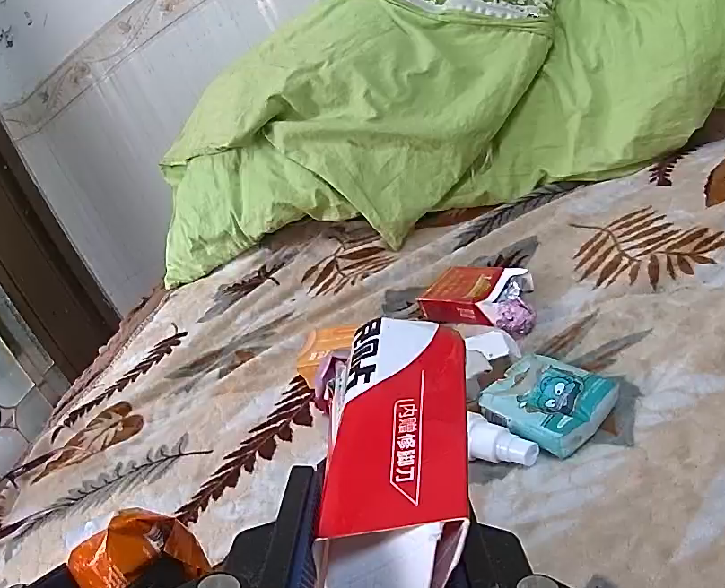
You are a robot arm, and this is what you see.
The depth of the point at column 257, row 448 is 42.3 centimeters.
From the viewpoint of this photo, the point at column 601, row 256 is 45.5 centimeters away.
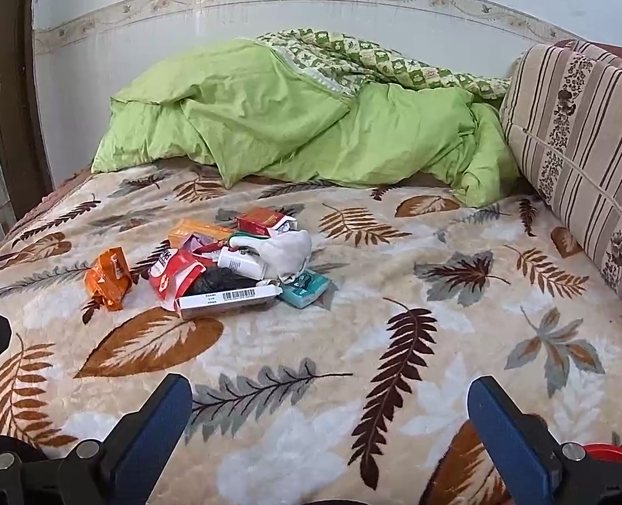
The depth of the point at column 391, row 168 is 74.8 centimeters.
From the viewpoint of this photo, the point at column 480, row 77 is 78.3 centimeters away.
